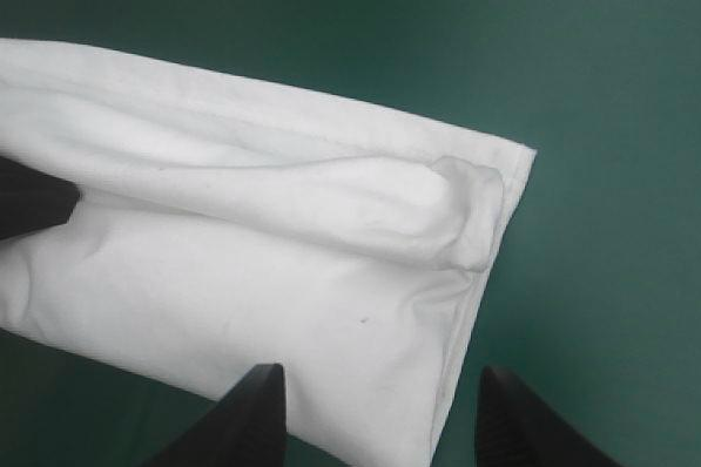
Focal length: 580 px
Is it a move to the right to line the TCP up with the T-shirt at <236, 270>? No.
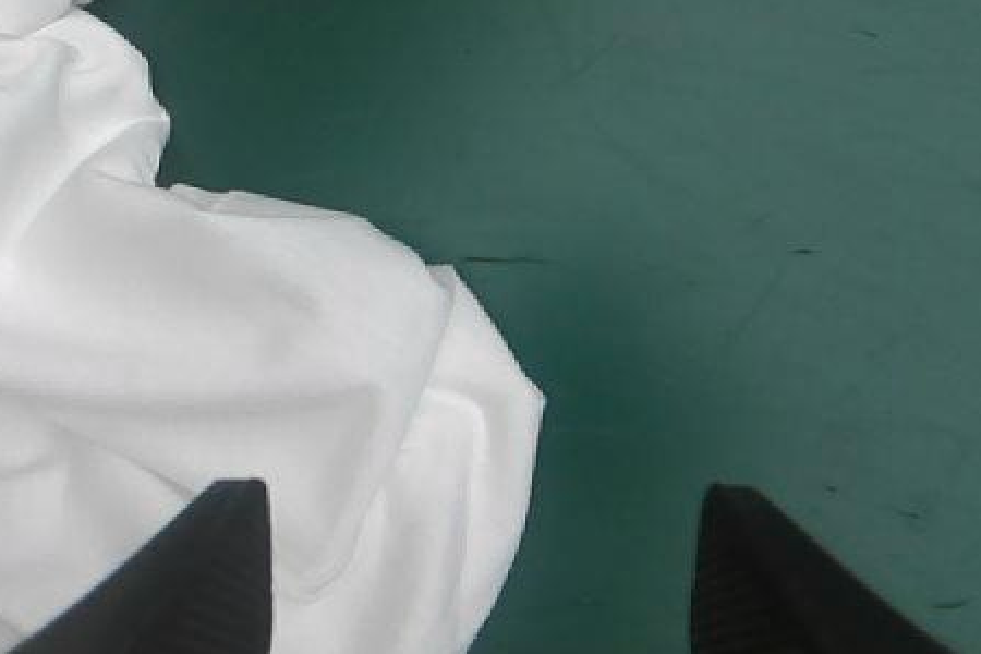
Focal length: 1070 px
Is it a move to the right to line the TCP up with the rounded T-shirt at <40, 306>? No.
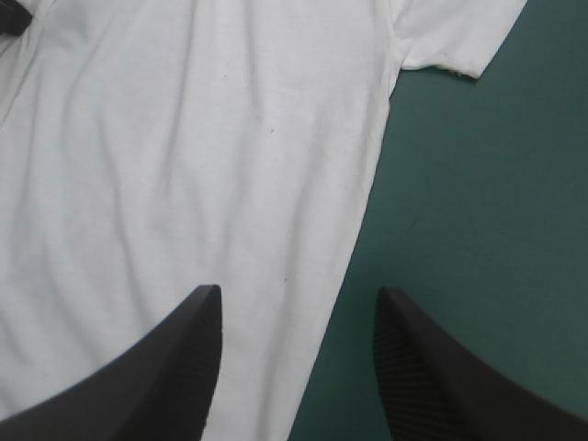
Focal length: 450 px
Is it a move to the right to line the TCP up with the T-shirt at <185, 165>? No.
